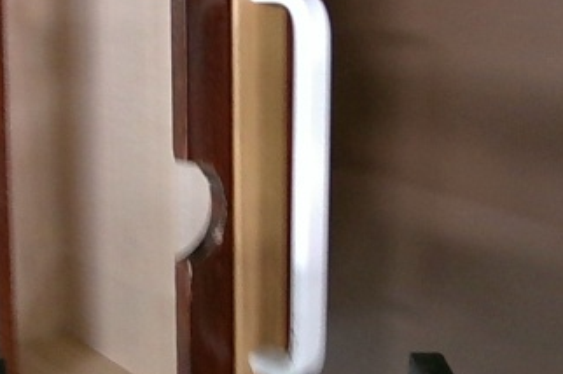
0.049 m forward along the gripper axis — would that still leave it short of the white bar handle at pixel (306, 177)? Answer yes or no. yes
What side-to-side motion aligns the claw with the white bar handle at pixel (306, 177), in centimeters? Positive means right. 3.5
